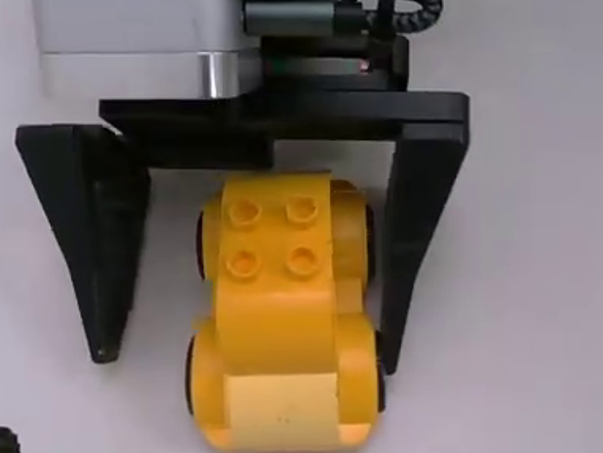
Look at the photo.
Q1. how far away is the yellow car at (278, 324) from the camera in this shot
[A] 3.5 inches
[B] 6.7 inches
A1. B

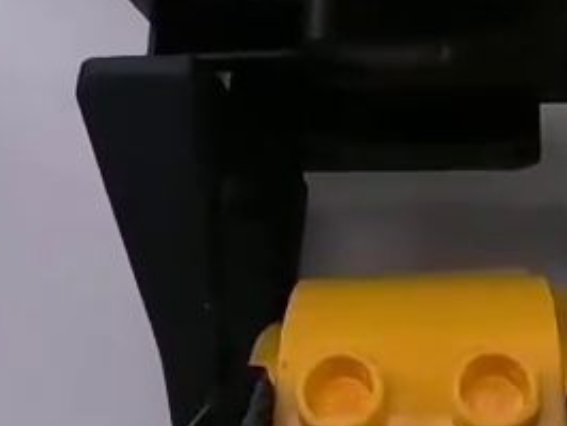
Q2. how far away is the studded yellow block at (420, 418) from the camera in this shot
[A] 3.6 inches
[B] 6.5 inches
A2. A

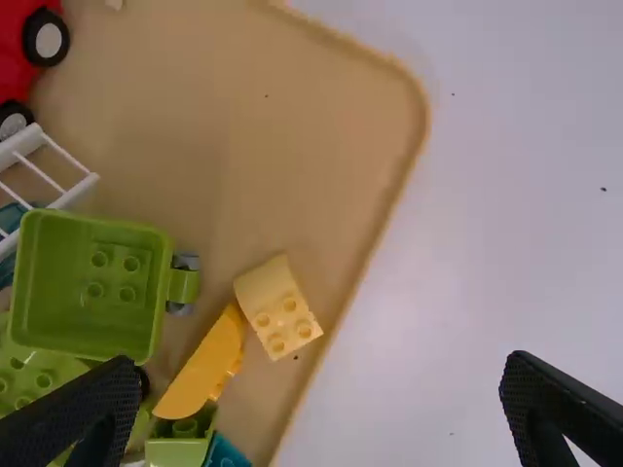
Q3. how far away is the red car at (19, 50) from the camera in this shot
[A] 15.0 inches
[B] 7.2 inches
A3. B

